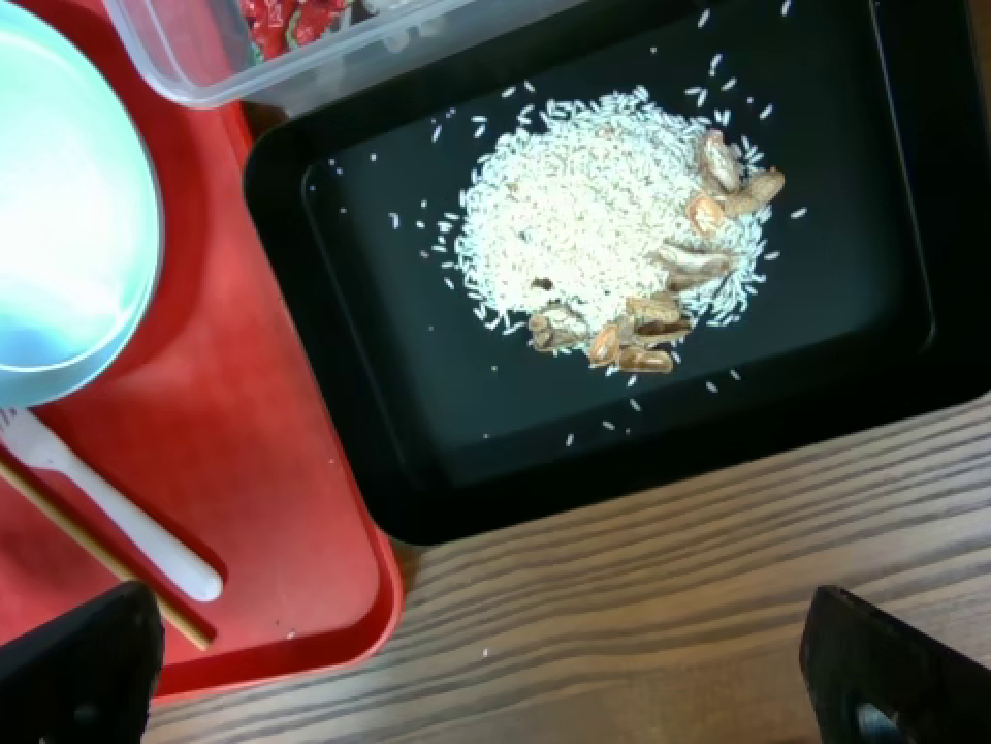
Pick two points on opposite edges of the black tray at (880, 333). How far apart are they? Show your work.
Real size ≈ 27.0 cm
Opposite edges: (300, 331), (987, 143)
Apparent size = sqrt((987 - 300)^2 + (331 - 143)^2) = 712 px
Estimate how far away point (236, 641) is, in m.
0.362
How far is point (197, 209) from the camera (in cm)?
30.9
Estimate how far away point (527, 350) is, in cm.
30.7
